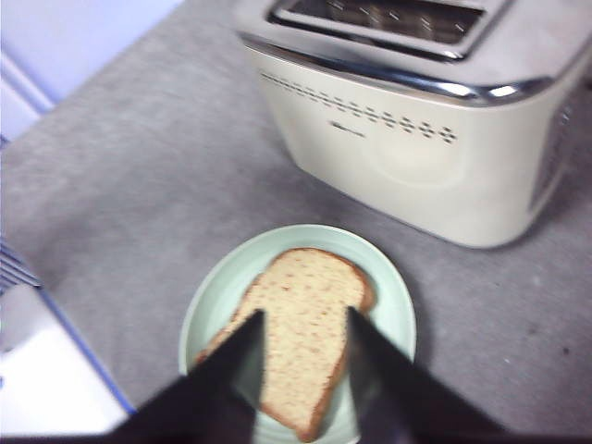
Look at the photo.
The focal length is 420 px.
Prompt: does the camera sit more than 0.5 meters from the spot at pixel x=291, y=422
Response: no

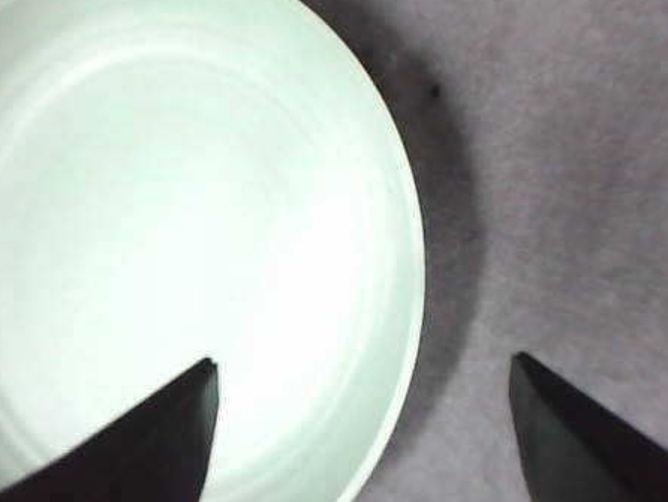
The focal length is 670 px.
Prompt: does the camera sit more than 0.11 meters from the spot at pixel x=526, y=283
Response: yes

